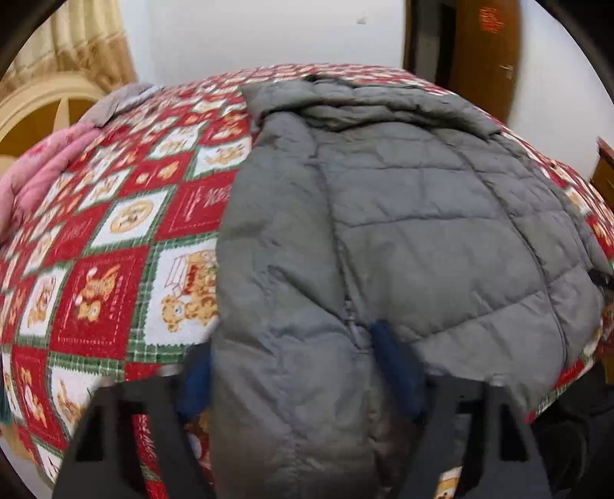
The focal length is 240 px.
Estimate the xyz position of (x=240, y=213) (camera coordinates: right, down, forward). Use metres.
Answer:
(-0.034, -0.028, 0.131)

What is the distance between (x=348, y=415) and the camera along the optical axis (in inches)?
3.06

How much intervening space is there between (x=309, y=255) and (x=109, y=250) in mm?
177

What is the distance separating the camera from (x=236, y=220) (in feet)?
0.42

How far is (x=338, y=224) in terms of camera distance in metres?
0.14

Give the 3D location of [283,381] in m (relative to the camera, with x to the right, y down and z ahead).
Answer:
(-0.006, 0.046, 0.082)

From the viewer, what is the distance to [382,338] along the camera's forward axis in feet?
0.31

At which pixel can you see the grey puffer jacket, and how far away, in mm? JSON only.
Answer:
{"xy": [402, 215], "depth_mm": 143}

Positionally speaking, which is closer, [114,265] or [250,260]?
[250,260]

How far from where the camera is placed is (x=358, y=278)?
0.12 m

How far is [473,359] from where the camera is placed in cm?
8.7

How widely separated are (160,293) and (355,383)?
0.12 metres

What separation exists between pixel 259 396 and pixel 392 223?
0.12m

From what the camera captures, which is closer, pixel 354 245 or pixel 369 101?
pixel 354 245

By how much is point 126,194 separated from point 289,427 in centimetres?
28.7

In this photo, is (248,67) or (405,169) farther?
(248,67)

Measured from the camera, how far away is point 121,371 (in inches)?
3.89

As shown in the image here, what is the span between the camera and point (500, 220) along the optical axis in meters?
0.14
